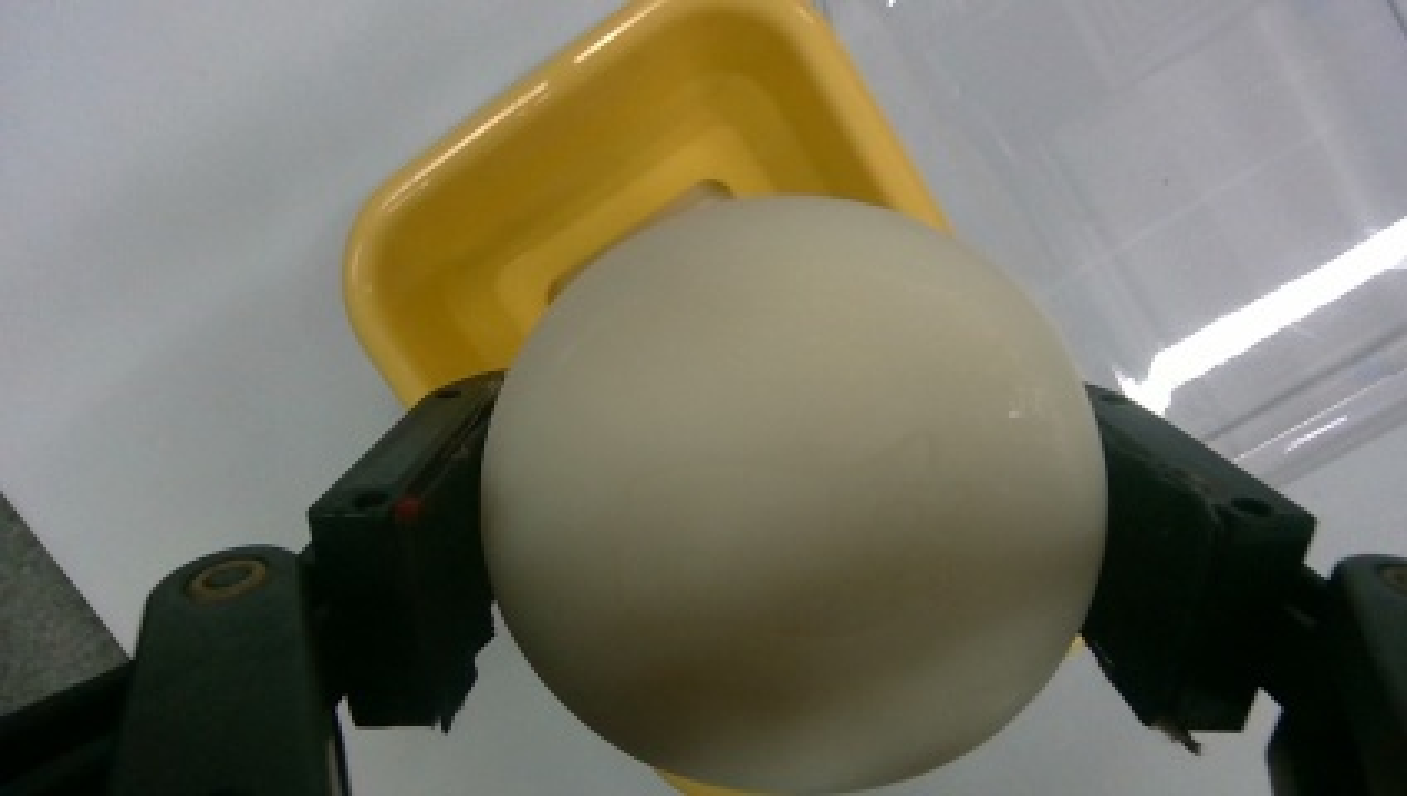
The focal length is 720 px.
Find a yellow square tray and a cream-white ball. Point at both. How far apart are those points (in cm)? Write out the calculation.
Yellow square tray: at (701, 104), depth: about 13.2 cm
Cream-white ball: at (794, 462), depth: about 7.0 cm
Difference in the image plane: about 6.1 cm
Depth difference = 13.2 - 7.0 = 6.2 cm
Distance = sqrt(difference in the image plane^2 + depth difference^2) = sqrt(6.1^2 + 6.2^2) = 8.7 cm
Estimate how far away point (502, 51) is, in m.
0.15
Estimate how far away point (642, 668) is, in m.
0.08
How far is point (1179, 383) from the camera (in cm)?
14.7
